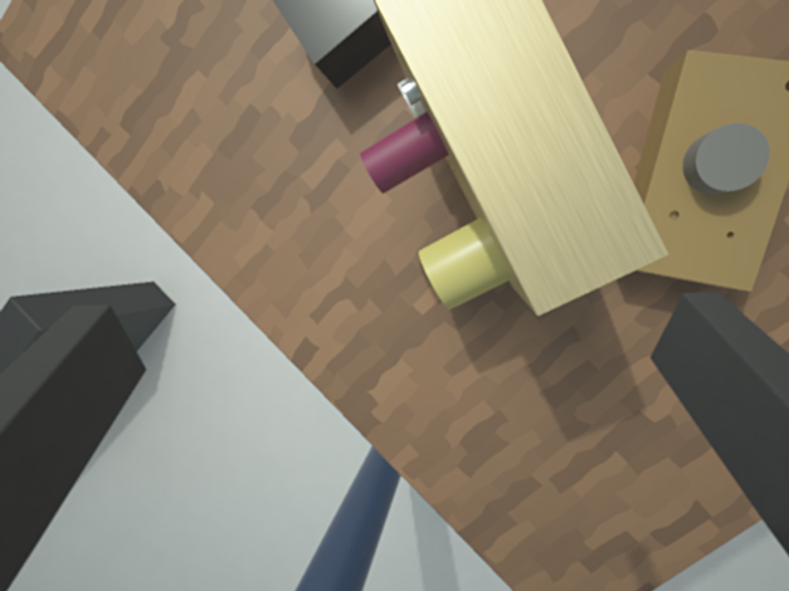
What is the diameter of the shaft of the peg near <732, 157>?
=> 4 centimeters.
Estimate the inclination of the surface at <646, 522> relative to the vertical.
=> 90°.
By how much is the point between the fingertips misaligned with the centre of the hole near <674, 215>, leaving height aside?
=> 13 centimeters.
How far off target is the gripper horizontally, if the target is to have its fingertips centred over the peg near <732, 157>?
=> 16 centimeters.
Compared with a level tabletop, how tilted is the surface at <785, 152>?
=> 0°.
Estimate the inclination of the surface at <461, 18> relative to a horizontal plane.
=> 0°.
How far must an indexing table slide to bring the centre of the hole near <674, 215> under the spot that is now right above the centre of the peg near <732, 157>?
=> 4 centimeters.
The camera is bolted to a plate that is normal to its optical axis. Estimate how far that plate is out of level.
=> 13°.
